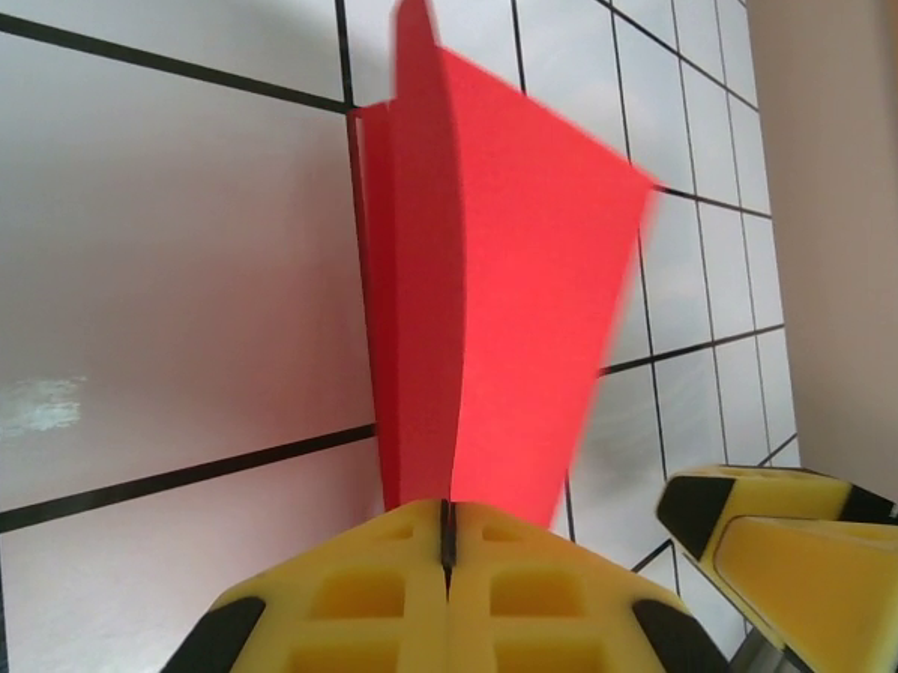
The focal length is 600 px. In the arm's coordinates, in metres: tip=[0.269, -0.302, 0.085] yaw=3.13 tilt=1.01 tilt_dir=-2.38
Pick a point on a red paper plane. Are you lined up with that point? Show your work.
Red paper plane: at (488, 298)
Where the gripper would land if lowered vertically: (213, 491)
Offset right in the image: about 0.022 m
Offset up in the image: about 0.043 m
Image right, in the arm's axes = (cos(yaw), sin(yaw)) = (cos(3.13), sin(3.13)) = (-1.000, 0.012)
Image up, in the arm's axes = (-sin(yaw), cos(yaw)) = (-0.012, -1.000)
Move = offset right * image right + offset up * image up = 0.022 * (-1.000, 0.012) + 0.043 * (-0.012, -1.000) = (-0.023, -0.043) m
Target = tip + move = (0.269, -0.302) + (-0.023, -0.043) = (0.246, -0.345) m
Distance to move = sqrt((-0.023)^2 + (-0.043)^2) = 0.049 m
Lined up (within 0.02 m)? 0.049 >= 0.02, so no
